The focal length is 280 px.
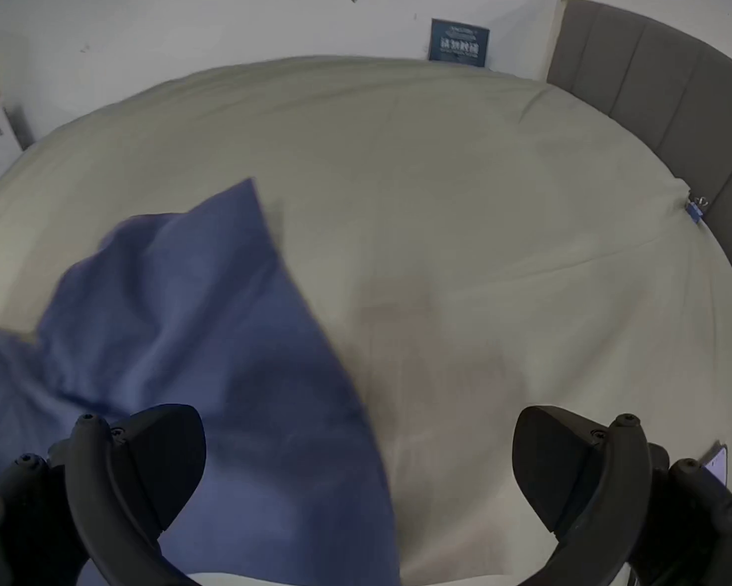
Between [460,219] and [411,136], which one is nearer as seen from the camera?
[460,219]

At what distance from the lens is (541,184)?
222 millimetres

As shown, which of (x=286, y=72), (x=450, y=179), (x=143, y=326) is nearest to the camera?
(x=143, y=326)

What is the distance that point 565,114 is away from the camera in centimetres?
34.0

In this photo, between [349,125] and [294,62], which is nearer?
[349,125]

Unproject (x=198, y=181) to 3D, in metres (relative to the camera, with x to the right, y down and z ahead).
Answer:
(-0.160, -0.104, 0.223)

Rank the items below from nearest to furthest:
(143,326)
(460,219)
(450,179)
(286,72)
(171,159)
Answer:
1. (143,326)
2. (460,219)
3. (450,179)
4. (171,159)
5. (286,72)

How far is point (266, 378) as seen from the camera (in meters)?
0.14

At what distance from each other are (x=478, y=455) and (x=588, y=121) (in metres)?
0.54

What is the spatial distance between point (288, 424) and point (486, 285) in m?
0.14

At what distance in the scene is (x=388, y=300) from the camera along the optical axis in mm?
161

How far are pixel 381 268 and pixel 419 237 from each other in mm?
37

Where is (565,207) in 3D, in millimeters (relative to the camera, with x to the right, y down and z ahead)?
(180, -74, 205)

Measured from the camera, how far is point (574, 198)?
0.21 metres

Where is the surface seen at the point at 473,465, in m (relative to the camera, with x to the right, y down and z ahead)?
(0.052, 0.084, 0.115)

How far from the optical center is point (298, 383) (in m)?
0.14

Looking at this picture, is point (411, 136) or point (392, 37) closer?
point (411, 136)

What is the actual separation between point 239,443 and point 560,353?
183mm

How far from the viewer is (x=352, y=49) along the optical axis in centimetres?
59.4

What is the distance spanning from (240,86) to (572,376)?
0.61m

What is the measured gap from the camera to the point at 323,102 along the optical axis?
31.8cm

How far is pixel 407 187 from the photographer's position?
0.702 ft

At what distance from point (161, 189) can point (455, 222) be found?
27.6 cm
